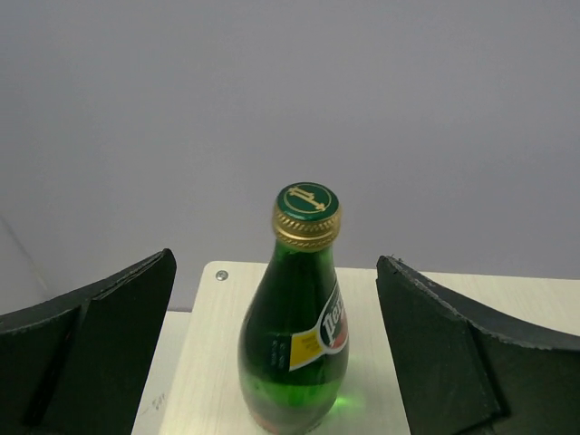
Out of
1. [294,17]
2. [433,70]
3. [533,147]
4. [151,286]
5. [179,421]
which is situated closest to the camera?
[151,286]

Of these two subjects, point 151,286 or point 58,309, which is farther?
point 151,286

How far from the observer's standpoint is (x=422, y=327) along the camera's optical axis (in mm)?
98

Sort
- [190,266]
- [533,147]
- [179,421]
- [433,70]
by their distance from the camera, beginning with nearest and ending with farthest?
[179,421], [433,70], [533,147], [190,266]

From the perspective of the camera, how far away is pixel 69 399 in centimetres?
8.0

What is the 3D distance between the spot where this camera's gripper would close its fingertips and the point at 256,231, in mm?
412

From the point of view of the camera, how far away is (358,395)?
0.880ft

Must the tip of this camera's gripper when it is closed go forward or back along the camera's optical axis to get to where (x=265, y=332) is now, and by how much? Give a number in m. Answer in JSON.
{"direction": "forward", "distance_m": 0.026}

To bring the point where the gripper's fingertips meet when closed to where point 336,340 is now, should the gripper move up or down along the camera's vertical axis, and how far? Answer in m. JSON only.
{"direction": "down", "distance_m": 0.044}

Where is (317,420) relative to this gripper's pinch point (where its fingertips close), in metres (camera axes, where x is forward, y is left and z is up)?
(0.086, -0.025, -0.117)

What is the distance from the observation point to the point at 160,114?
0.43 metres

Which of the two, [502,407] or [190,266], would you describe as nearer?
[502,407]

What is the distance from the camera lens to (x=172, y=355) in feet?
2.10

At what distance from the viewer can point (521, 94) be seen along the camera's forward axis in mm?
401

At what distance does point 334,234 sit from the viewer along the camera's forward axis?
0.14 meters

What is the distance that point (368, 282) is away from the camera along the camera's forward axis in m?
0.35

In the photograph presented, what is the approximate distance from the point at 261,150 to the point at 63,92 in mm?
245

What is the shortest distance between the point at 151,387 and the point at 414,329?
2.023 ft

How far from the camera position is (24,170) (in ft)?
1.63

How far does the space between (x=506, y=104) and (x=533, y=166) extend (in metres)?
0.11

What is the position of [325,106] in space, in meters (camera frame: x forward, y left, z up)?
(0.420, -0.044, 0.134)

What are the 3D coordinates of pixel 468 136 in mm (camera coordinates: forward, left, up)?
(439, -224, 104)

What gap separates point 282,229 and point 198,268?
0.51 metres

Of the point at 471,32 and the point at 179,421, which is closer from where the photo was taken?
the point at 179,421

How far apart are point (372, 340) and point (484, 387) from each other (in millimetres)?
249

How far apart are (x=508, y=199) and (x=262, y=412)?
0.46 meters

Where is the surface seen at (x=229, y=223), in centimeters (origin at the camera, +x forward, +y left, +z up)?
(55.0, 9.1, -0.5)
